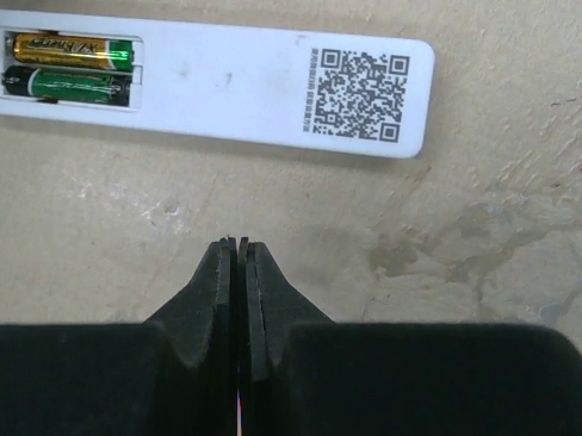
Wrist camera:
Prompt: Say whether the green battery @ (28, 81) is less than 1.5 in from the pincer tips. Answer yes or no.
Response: No

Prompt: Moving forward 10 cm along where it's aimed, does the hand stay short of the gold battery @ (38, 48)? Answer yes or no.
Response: No

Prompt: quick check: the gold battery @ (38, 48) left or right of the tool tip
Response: Left

